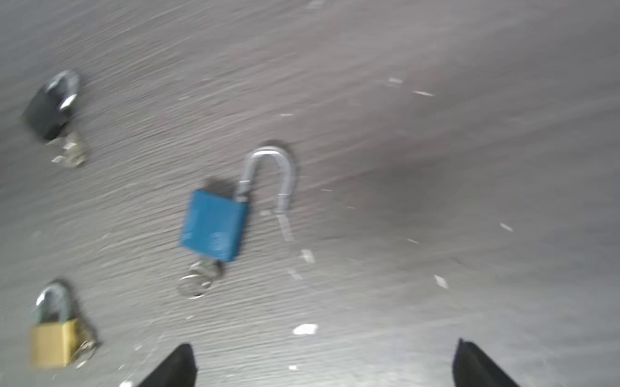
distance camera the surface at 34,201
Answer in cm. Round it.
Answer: 26 cm
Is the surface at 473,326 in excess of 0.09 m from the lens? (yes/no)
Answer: Yes
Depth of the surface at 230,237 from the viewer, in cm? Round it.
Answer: 19 cm
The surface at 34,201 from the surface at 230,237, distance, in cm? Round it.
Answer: 18 cm
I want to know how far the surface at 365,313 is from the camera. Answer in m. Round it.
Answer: 0.18 m
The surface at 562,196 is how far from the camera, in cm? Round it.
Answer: 15 cm
